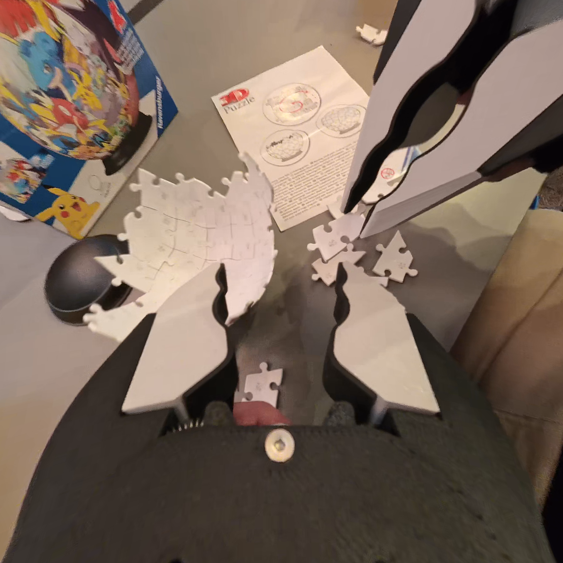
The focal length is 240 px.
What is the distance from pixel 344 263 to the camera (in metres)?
0.121

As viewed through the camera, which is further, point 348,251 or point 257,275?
point 348,251

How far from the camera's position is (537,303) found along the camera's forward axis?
0.182 meters

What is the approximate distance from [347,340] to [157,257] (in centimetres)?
16.0

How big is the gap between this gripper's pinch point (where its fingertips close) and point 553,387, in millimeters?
191

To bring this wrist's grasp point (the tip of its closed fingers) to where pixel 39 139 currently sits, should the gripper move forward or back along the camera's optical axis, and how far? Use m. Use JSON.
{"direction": "forward", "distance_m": 0.044}

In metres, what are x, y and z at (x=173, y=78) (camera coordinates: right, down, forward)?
(-0.141, -0.266, 0.310)

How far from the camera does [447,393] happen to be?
0.205 ft

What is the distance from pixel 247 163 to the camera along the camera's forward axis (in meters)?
0.158

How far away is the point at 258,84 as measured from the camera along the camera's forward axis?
0.281 metres

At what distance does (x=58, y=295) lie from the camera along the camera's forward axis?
0.689ft

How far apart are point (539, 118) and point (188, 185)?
0.183 metres

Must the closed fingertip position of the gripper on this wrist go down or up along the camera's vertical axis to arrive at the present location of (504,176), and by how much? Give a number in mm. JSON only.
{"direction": "up", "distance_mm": 34}

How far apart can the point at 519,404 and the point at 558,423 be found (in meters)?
0.021

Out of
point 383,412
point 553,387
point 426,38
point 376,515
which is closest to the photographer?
point 376,515

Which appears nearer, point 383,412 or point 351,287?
point 383,412

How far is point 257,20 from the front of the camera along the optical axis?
32.5cm

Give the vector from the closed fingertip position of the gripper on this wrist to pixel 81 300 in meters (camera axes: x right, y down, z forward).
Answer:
(-0.174, 0.026, 0.062)

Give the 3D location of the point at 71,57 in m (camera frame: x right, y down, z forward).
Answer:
(-0.166, -0.177, 0.187)

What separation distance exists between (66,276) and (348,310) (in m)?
0.255

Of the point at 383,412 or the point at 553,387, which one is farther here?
the point at 553,387

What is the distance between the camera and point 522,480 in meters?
0.047

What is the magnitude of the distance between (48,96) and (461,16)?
26.8 centimetres

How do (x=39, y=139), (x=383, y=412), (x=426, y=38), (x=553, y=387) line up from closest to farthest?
(x=383, y=412)
(x=426, y=38)
(x=553, y=387)
(x=39, y=139)

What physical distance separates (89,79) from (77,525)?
29.7 cm

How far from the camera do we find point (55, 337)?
21.1 centimetres

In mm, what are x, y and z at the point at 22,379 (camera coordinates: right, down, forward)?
(-221, 84, 202)
